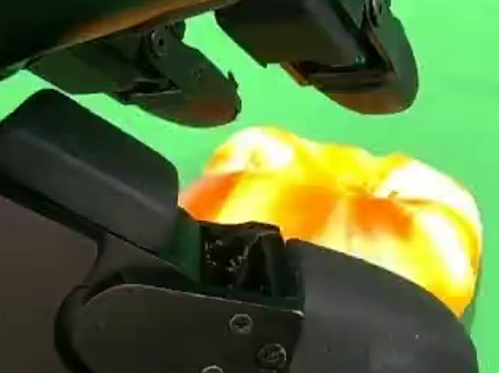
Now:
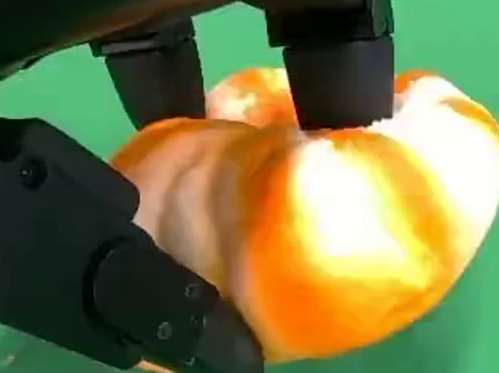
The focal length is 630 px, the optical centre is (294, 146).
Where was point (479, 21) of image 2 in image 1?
[491, 12]
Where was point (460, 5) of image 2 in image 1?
[472, 0]
